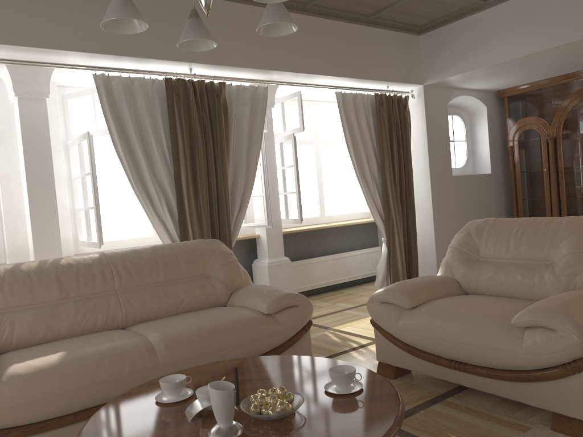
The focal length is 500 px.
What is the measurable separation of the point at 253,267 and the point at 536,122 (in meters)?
3.90

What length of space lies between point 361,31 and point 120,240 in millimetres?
3189

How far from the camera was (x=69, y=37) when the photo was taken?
11.6ft

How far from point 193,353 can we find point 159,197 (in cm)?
171

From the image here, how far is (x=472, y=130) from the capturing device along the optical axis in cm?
666

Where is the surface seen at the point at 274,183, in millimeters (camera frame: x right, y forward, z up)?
(-172, 5173, 359)

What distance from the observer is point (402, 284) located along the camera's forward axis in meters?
3.08

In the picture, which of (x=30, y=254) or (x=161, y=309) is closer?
(x=161, y=309)

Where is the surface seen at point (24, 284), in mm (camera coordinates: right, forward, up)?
(-1505, 2843, -373)

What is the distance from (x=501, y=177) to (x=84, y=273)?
5442 millimetres

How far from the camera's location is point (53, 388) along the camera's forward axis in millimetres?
2318

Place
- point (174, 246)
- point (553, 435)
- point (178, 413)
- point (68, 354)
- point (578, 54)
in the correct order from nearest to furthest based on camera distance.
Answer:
point (178, 413) < point (553, 435) < point (68, 354) < point (174, 246) < point (578, 54)

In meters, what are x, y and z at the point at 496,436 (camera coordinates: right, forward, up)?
(0.92, 2.26, -0.98)

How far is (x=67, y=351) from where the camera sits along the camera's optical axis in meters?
2.51

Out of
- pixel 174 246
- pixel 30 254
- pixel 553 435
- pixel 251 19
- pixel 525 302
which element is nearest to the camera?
pixel 553 435

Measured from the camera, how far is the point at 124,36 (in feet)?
12.4

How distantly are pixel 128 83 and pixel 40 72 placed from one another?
65 centimetres

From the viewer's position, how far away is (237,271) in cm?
355

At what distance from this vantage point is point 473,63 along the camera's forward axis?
5.21 metres

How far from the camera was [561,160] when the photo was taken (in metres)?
5.99

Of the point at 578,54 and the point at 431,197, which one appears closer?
the point at 578,54

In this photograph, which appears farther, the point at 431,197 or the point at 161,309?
the point at 431,197

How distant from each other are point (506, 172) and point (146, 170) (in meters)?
4.84
